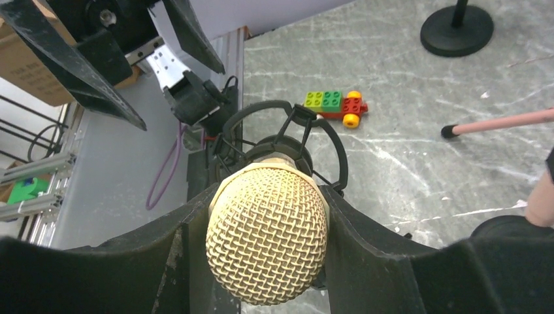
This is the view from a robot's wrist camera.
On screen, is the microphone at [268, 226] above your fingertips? no
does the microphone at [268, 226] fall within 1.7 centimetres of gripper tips no
